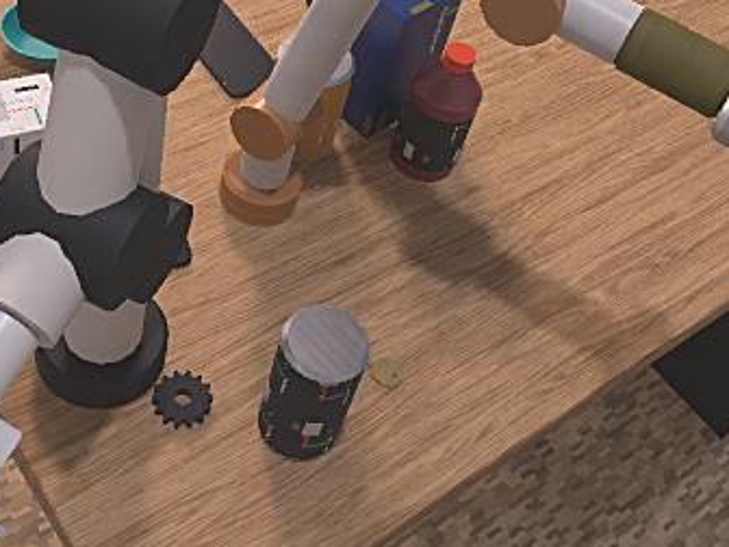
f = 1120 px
(1) Which object, the can at pixel <313, 380> or the bottle at pixel <437, 116>, has more distance to the camera?
Solution: The bottle is more distant.
(2) How far does the camera sit from the spot at pixel <241, 181>? Report lengths in centimeters.
Solution: Close to 101.1 centimeters.
(3) Find the distance between the can at pixel <313, 380> and the bottle at pixel <437, 116>. Report lengths in centimeters.
Solution: Somewhere around 33.7 centimeters.
(4) Depth-wise, the spot at pixel <231, 74> or the spot at pixel <1, 211>: which comes first?
Solution: That would be the spot at pixel <1, 211>.
